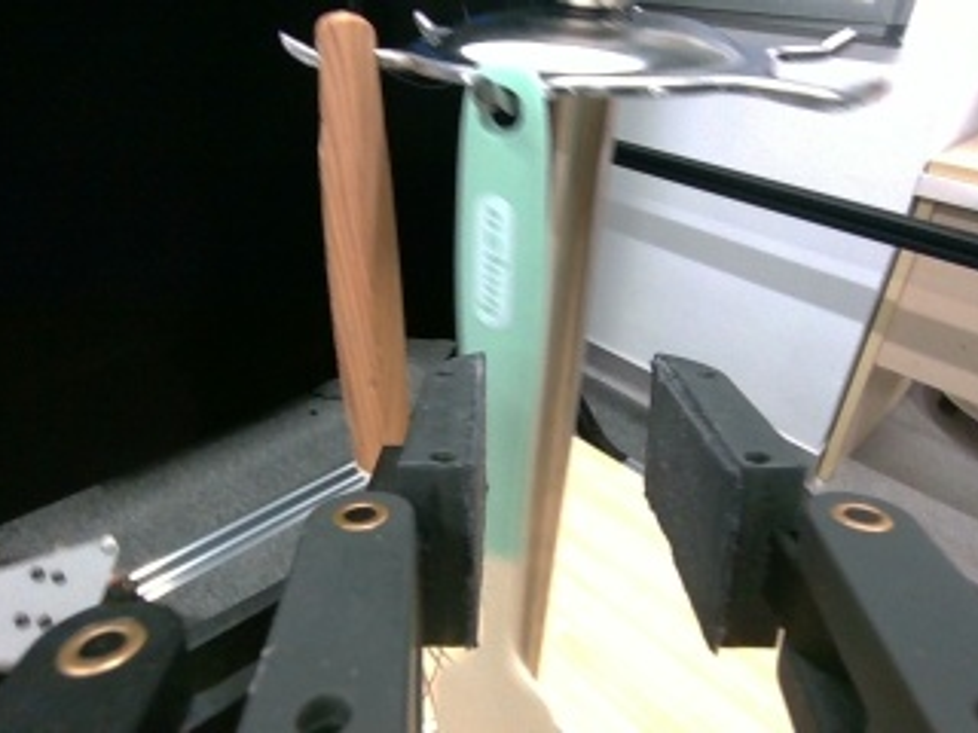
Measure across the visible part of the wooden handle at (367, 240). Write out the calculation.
Actual span ≈ 1.8 cm
Edges: (324, 244), (394, 238)
Span in the image = sqrt((394 - 324)^2 + (244 - 238)^2) = 70 px
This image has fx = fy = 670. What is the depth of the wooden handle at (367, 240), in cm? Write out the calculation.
Distance from the camera = focal length * actual span / span in the image = 670 * 1.8 / 70 = 17.2 cm
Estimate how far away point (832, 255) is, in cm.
131.0
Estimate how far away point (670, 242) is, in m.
1.565
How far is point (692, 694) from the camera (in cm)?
43.5
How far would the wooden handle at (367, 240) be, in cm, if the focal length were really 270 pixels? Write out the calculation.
Distance from the camera = focal length * actual span / span in the image = 270 * 1.8 / 70 = 6.9 cm
